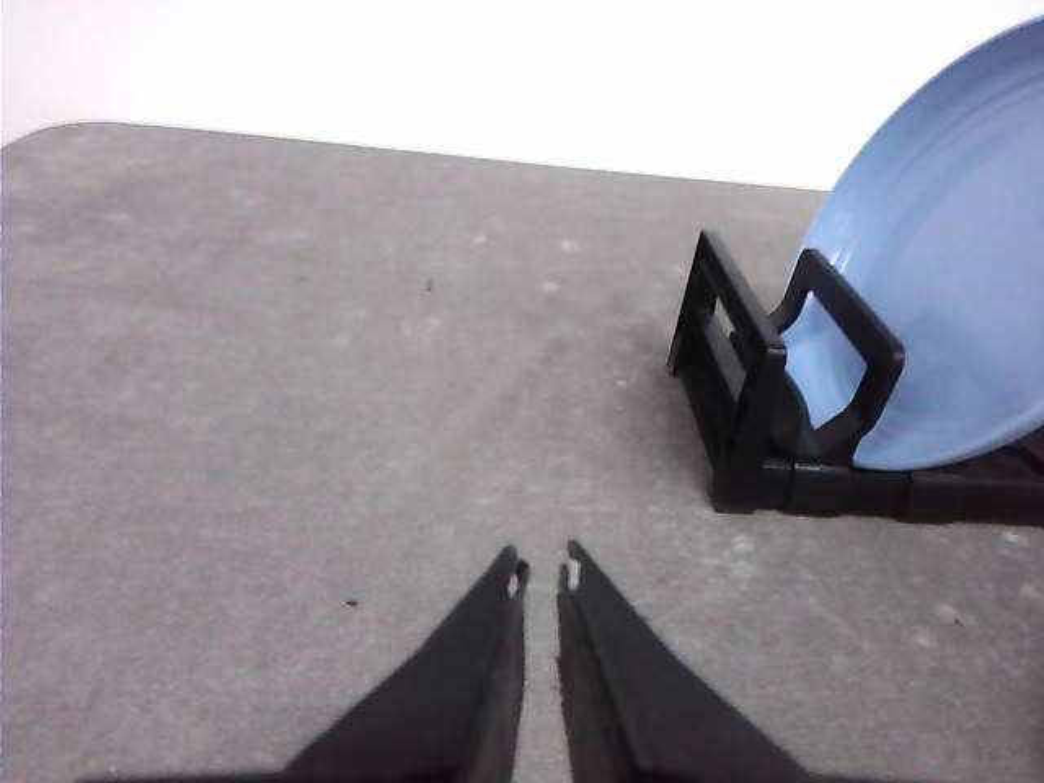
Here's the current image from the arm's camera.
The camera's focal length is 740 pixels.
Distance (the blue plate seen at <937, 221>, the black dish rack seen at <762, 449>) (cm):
15.6
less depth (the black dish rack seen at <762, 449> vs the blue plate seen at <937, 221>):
black dish rack
